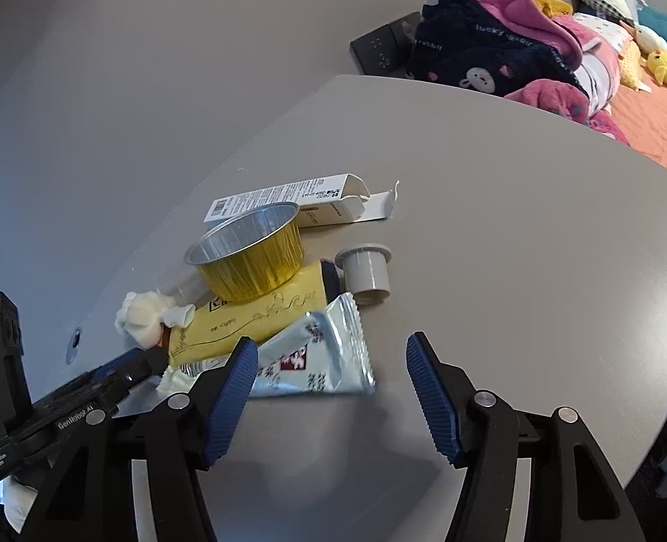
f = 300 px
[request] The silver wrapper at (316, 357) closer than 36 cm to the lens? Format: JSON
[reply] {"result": true}
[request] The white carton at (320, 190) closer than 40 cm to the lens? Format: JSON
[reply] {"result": true}
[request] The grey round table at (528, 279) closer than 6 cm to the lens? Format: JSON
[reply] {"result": false}
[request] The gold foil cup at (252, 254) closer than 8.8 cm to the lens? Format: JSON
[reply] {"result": false}
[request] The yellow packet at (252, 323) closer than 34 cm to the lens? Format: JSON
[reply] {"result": true}
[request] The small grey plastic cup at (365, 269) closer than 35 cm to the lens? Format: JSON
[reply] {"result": true}
